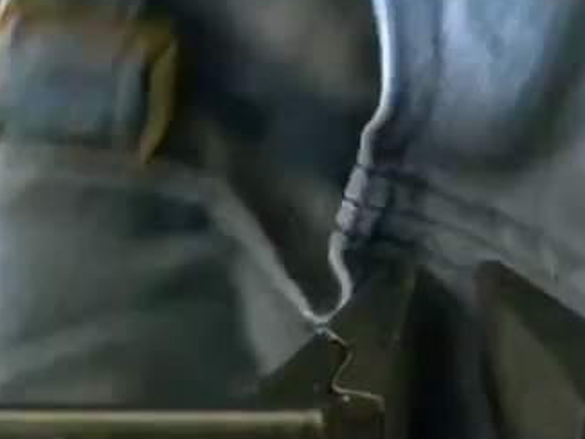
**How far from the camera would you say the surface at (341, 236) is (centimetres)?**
10.9

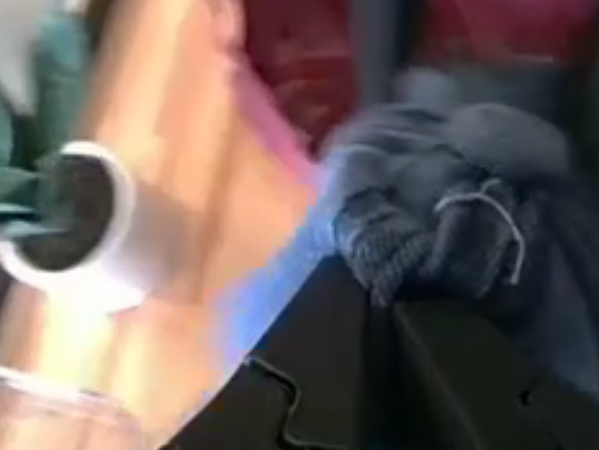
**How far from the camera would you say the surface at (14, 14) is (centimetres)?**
184.2

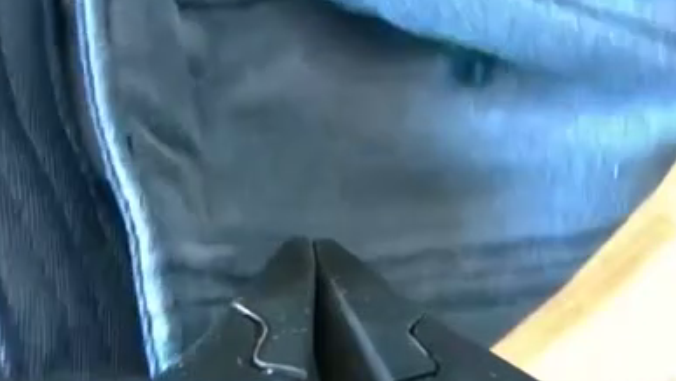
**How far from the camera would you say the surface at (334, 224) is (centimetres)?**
12.6

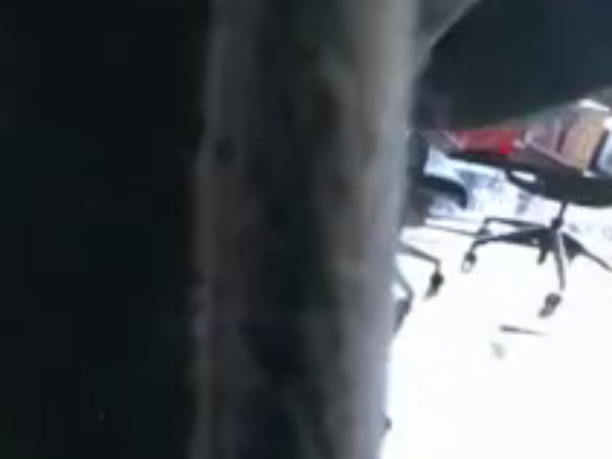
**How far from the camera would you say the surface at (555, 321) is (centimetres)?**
370.6

